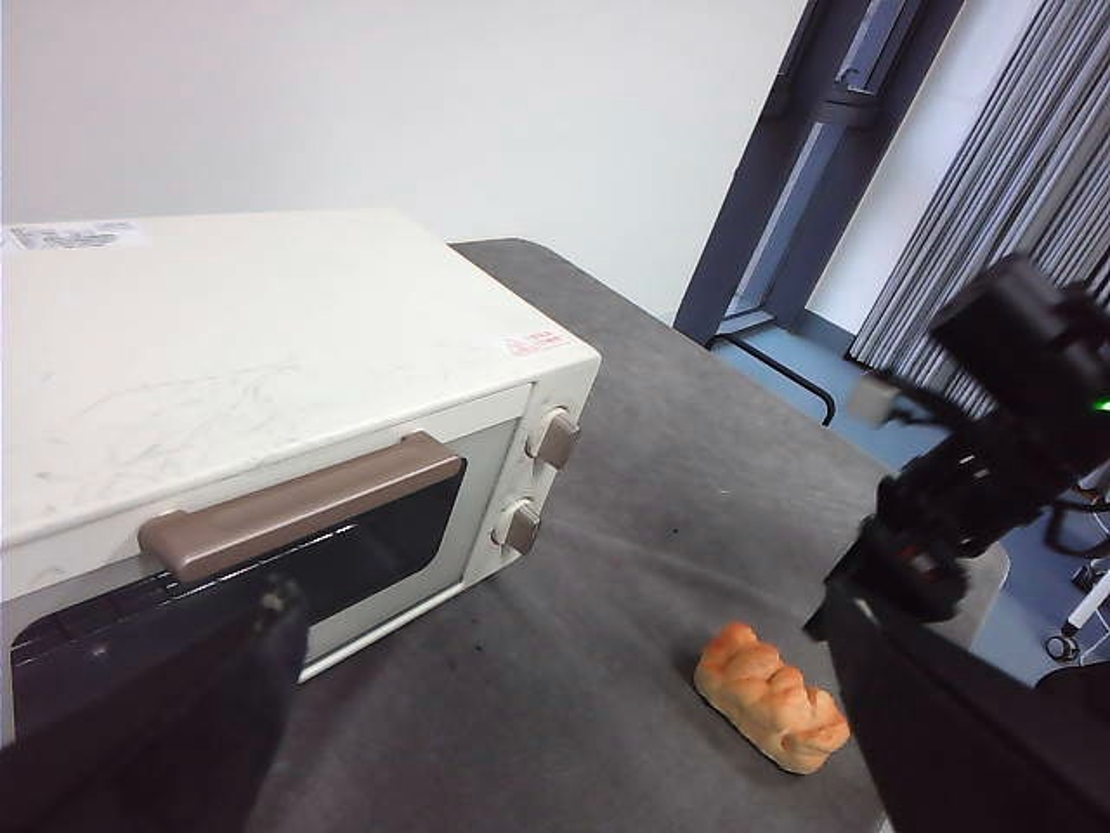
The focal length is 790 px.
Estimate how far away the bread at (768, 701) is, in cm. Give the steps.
True size ~ 5.9 cm
Edges: (741, 734), (798, 668)
Size in pixels = sqrt((798 - 741)**2 + (734 - 668)**2) = 87 px
Distance from the camera = focal length * true size / size in pixels = 790 * 5.9 / 87 = 53.6 cm
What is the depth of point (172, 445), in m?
0.296
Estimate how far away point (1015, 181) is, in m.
3.063
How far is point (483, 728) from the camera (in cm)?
47.8
